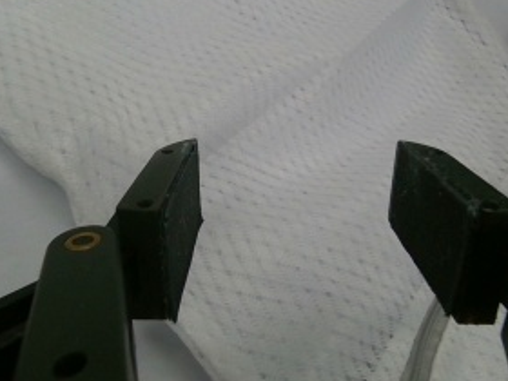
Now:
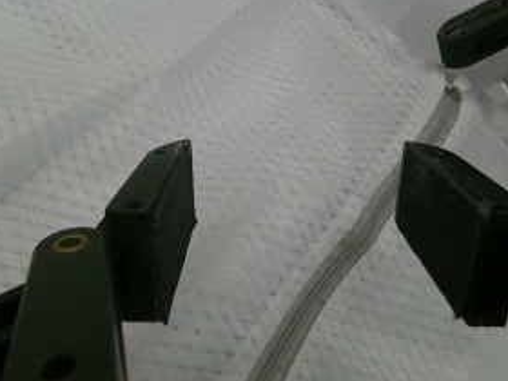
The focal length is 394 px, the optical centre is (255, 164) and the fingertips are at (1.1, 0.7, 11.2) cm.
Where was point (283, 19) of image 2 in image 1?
[422, 26]
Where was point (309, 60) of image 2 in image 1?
[447, 67]
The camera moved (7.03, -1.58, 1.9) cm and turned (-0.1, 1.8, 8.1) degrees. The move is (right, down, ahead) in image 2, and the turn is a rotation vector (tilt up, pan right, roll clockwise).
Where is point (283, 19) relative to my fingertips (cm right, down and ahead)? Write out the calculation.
Same point in image 1: (422, 26)
Lens distortion: small
Corrected for the turn = (422, 26) rotated by (0.1, -1.8, -8.1) degrees = (387, 6)
Disparity in x = 387 − 283 = 104 px
Pixels from centre = 387 − 255 = 132 px
Depth = (focal length × move right − pixels from centre × move ahead) / disparity = (394 × 7.03 − 132 × 1.9) / 104 = (2769.82 − 250.8) / 104 = 2519.02 / 104 = 24.2 cm
Right of the camera = (x − centre x) × depth / focal length = (283 − 255) × 24.2 / 394 = 1.7 cm
Down from the camera = (y − centre y) × depth / focal length = (19 − 164) × 24.2 / 394 = -8.9 cm
Offset = (right, down, depth) − fingertips = (1.7, -8.9, 24.2) − (1.1, 0.7, 11.2) = (0.6, -9.6, 13.0) cm
Between the fingers? no
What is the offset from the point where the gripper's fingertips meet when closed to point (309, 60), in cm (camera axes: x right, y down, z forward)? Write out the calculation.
Same point in image 1: (447, 67)
Lens distortion: small
Corrected for the turn = (447, 67) rotated by (0.1, -1.8, -8.1) degrees = (417, 43)
Disparity in x = 417 − 309 = 108 px
Pixels from centre = 417 − 255 = 162 px
Depth = (focal length × move right − pixels from centre × move ahead) / disparity = (394 × 7.03 − 162 × 1.9) / 108 = (2769.82 − 307.8) / 108 = 2462.02 / 108 = 22.8 cm
Right of the camera = (x − centre x) × depth / focal length = (309 − 255) × 22.8 / 394 = 3.1 cm
Down from the camera = (y − centre y) × depth / focal length = (60 − 164) × 22.8 / 394 = -6.0 cm
Offset = (right, down, depth) − fingertips = (3.1, -6.0, 22.8) − (1.1, 0.7, 11.2) = (2.0, -6.7, 11.6) cm
Between the fingers? no
